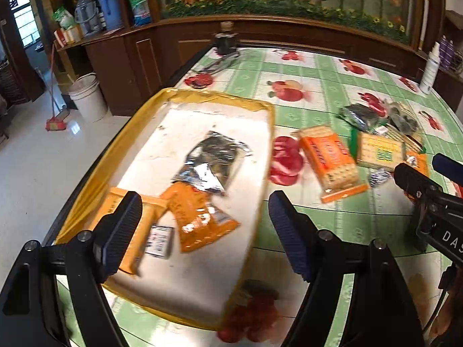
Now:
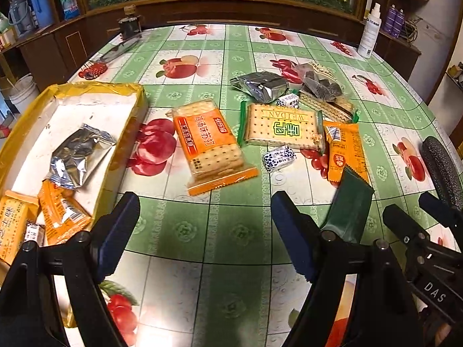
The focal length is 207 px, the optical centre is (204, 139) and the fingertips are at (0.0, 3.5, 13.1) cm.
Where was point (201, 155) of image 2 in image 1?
[332, 171]
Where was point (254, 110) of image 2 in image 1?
[363, 138]
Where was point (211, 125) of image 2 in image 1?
[335, 147]
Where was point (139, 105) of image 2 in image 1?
[274, 122]
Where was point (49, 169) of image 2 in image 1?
[179, 171]
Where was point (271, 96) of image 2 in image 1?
[369, 127]
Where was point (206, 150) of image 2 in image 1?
[334, 167]
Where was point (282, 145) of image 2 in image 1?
[380, 167]
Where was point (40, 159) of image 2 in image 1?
[155, 160]
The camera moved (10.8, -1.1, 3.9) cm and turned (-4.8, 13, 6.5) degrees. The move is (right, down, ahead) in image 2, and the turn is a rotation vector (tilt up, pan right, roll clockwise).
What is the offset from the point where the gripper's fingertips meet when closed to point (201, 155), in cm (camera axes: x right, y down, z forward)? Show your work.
Match in image 1: (332, 171)
Lens distortion: too large to triangulate
Depth by eye ≈ 20.6 cm
Right of the camera = (x - centre x) * depth / focal length = (201 - 204) * 20.6 / 207 = -0.3 cm
Down from the camera = (y - centre y) * depth / focal length = (155 - 139) * 20.6 / 207 = 1.6 cm
Offset = (right, down, depth) - fingertips = (-0.3, 1.6, 20.6) - (0.0, 3.5, 13.1) = (-0.3, -1.9, 7.5) cm
Between the fingers? no
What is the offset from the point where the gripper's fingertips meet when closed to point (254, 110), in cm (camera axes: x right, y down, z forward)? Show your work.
Match in image 1: (363, 138)
Lens distortion: too large to triangulate
Depth by eye ≈ 23.4 cm
Right of the camera ≈ 5.9 cm
Down from the camera ≈ -3.3 cm
Offset = (right, down, depth) - fingertips = (5.9, -3.3, 23.4) - (0.0, 3.5, 13.1) = (5.9, -6.8, 10.3) cm
Between the fingers? no
